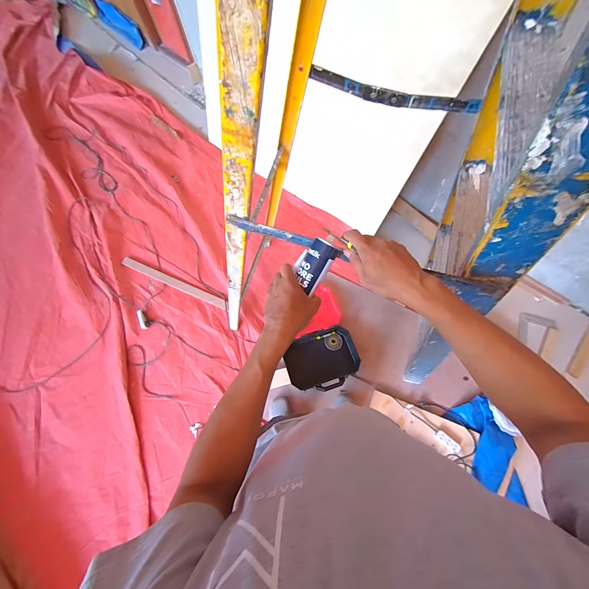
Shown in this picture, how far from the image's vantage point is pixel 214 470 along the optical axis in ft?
1.039

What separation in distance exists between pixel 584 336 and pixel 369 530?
1.886 meters

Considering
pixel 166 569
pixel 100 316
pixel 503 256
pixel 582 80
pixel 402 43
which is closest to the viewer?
pixel 582 80

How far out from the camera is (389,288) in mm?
378

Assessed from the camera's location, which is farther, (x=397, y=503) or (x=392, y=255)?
(x=392, y=255)

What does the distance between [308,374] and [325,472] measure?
3.365 feet

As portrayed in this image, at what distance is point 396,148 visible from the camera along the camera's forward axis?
1.213 m

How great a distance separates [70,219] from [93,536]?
5.639ft

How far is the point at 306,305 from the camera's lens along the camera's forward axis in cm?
43.6

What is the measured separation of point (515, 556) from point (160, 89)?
303.5 centimetres

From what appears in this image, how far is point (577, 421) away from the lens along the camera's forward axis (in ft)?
0.911

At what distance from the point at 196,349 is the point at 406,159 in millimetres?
1401

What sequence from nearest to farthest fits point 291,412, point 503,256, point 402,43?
point 503,256 → point 402,43 → point 291,412

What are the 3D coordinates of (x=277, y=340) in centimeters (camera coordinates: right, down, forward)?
(-2.6, 6.8, 38.7)

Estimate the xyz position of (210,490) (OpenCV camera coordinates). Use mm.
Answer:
(-100, 233, 310)

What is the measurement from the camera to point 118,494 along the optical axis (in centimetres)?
117.5

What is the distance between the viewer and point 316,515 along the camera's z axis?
21.9 centimetres

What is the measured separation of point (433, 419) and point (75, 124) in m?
2.991

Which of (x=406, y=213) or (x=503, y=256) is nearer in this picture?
(x=503, y=256)

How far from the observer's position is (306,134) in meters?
1.373

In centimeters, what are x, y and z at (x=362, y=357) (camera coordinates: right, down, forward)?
(35.8, 33.2, 136.9)

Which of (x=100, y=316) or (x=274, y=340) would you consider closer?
(x=274, y=340)

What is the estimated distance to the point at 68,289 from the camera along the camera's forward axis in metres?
1.541
